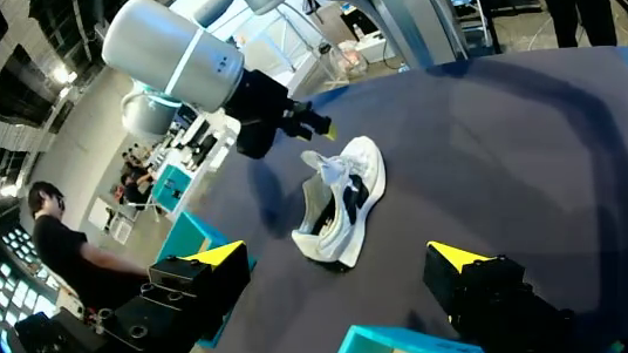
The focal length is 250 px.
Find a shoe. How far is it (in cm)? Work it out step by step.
Pixel: (346, 187)
Edges: (305, 195), (374, 204)
Apparent size = √((374 - 305)² + (204 - 195)²) = 70 px
Physical size ≈ 13.5 cm
Distance from the camera = focal length · physical size / apparent size = 250 · 13.5 / 70 = 48.2 cm
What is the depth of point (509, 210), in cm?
31.3
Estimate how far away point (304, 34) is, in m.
3.551
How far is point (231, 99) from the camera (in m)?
0.306
